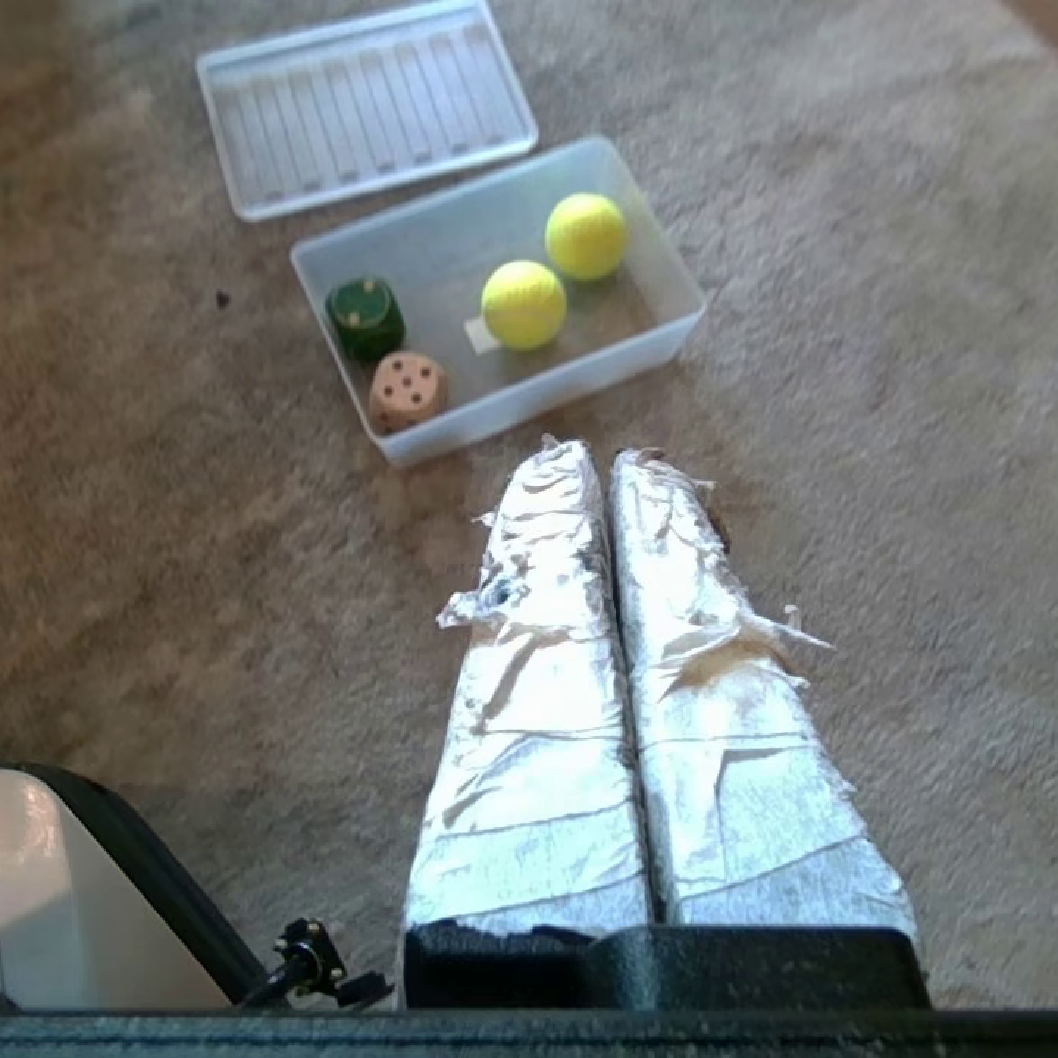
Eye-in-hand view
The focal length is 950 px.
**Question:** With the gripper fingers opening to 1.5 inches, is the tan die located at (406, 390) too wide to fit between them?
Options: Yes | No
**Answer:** Yes

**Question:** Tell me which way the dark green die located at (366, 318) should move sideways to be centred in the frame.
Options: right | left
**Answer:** right

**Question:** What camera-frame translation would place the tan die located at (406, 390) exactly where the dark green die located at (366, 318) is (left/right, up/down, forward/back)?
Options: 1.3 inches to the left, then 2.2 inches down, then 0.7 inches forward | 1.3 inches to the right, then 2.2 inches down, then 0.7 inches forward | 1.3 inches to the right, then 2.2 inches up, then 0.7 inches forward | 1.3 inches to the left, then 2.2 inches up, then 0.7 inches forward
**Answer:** 1.3 inches to the left, then 2.2 inches up, then 0.7 inches forward

